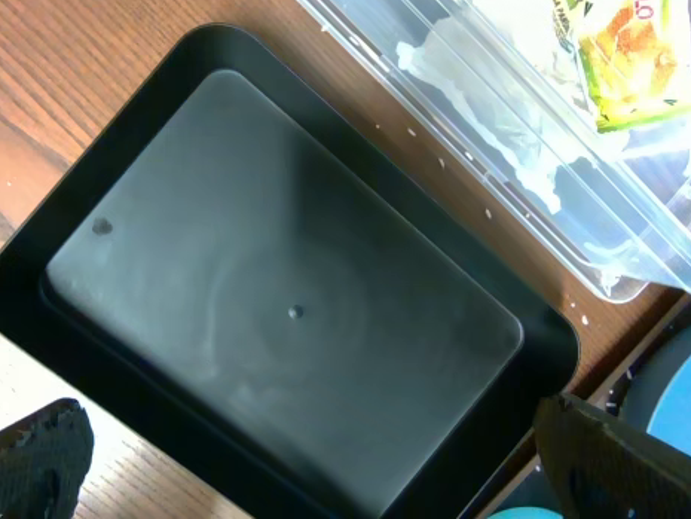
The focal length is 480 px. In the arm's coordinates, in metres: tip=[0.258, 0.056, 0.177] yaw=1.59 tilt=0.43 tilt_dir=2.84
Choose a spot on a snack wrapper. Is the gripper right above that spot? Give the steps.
Snack wrapper: pixel (621, 21)
Going straight down, the gripper lands at: (262, 293)
Gap right in the image ~ 0.176 m
Gap up in the image ~ 0.143 m
Image right, in the arm's axes = (cos(yaw), sin(yaw)) = (cos(1.59), sin(1.59)) = (-0.019, 1.000)
Image up, in the arm's axes = (-sin(yaw), cos(yaw)) = (-1.000, -0.019)
Move = gap right * image right + gap up * image up = 0.176 * (-0.019, 1.000) + 0.143 * (-1.000, -0.019) = (-0.146, 0.173) m
Target = tip + move = (0.258, 0.056) + (-0.146, 0.173) = (0.112, 0.229) m
Length of the move = sqrt((-0.146)**2 + 0.173**2) = 0.226 m
Lined up (within 0.02 m)? 0.226 >= 0.02, so no
